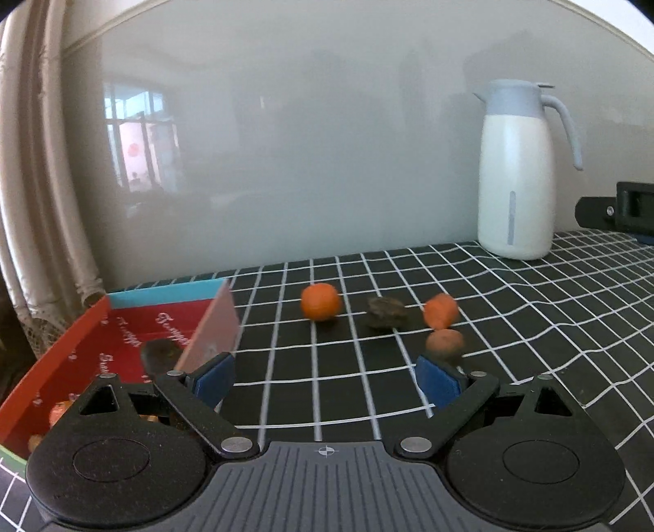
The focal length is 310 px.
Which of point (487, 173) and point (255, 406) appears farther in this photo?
point (487, 173)

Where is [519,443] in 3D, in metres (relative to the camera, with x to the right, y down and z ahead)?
(0.044, 0.037, 0.054)

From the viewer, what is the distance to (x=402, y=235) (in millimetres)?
493

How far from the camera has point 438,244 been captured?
499mm

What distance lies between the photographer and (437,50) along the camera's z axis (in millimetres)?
369

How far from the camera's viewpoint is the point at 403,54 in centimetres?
37.5

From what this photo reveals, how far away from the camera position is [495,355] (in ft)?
0.757

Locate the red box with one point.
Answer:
(123, 344)

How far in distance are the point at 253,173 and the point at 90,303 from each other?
1.299 ft

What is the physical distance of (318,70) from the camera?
1.268 feet

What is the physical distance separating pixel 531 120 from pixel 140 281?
0.704 meters

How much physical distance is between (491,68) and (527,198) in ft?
0.850

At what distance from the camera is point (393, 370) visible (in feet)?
0.771

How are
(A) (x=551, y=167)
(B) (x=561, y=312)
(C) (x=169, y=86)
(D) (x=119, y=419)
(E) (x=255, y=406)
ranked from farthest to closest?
(C) (x=169, y=86) → (A) (x=551, y=167) → (B) (x=561, y=312) → (E) (x=255, y=406) → (D) (x=119, y=419)

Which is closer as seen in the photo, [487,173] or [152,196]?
[487,173]

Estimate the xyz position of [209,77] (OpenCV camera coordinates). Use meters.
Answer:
(-0.190, -0.330, 0.381)

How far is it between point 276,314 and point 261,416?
5.81 inches

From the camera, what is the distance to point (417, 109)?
41.4 centimetres
